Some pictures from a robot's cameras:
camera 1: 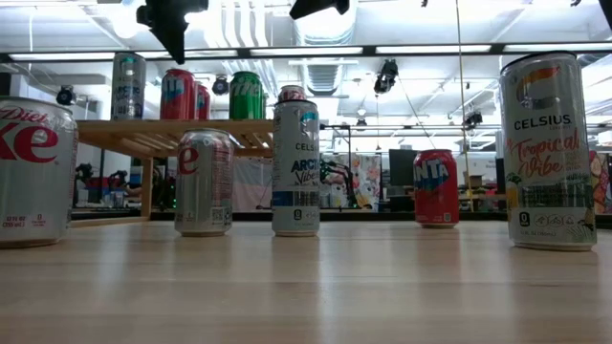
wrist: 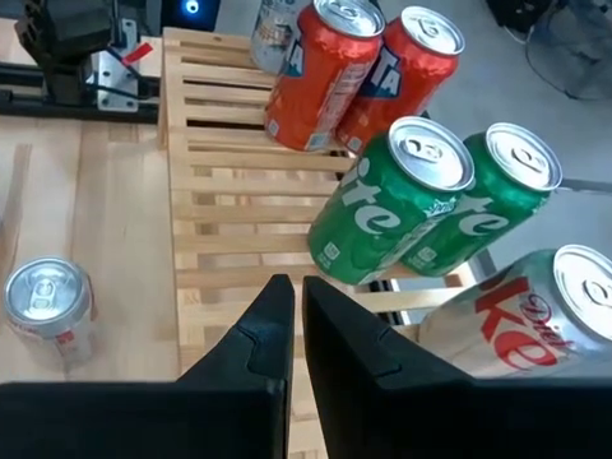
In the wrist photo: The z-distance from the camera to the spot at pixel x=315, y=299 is 3.5 inches.
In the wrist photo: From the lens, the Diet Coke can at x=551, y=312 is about 8.7 inches away.
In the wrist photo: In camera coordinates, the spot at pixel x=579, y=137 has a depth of 102.2 inches.
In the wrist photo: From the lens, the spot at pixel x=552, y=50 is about 122.5 inches away.
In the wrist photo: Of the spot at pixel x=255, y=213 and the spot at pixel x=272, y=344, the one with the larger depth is the spot at pixel x=255, y=213.
